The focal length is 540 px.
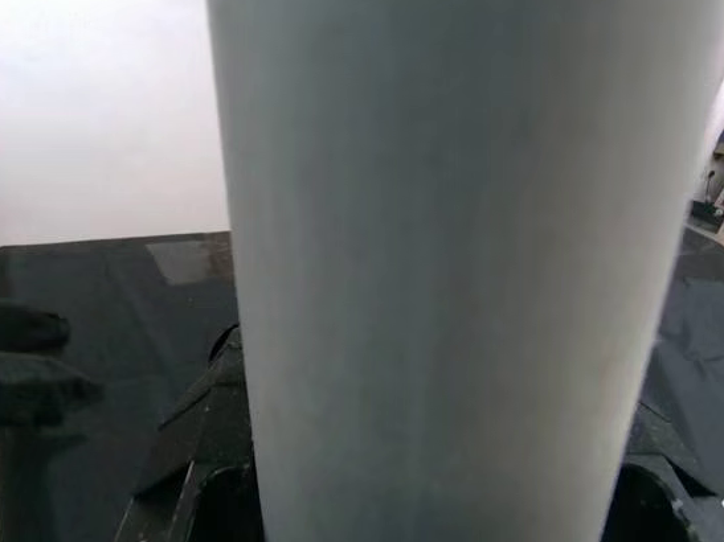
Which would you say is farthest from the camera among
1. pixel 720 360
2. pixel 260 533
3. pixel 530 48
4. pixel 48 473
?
pixel 720 360

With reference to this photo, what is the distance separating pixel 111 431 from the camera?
0.863ft

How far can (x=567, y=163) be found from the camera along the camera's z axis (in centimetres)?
4.4

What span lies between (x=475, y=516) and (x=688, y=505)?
0.087 ft

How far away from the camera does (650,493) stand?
0.210 feet

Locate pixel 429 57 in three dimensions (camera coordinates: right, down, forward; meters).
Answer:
(0.005, -0.016, 0.040)

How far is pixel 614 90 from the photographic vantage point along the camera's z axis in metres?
0.042

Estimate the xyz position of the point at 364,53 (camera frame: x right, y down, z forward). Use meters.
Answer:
(0.000, -0.017, 0.041)

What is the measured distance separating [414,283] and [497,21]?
0.88 inches

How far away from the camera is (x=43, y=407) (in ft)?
0.857

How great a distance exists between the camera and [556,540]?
5.9cm

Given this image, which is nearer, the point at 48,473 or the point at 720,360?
the point at 48,473

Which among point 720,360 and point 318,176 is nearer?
point 318,176

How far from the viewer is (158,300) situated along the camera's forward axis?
370mm

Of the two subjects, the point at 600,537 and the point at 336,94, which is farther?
the point at 600,537

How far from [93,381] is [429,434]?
0.922 feet

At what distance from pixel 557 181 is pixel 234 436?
0.047 m

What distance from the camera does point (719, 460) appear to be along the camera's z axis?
1.199 ft

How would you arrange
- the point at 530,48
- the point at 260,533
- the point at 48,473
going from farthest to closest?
the point at 48,473 → the point at 260,533 → the point at 530,48

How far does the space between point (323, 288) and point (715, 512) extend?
0.172 ft

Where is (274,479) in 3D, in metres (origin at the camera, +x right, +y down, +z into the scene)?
(-0.009, 0.023, 0.058)

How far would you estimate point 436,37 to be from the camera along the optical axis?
0.040 metres
